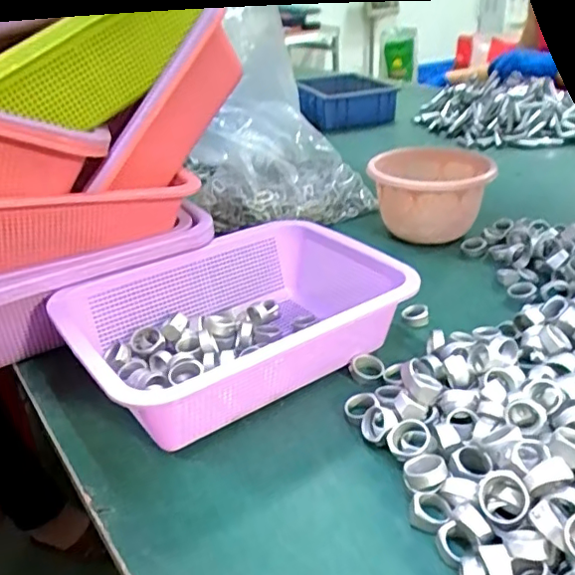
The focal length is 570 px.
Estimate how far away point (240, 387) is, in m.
0.441
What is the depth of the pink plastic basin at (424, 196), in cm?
70.2
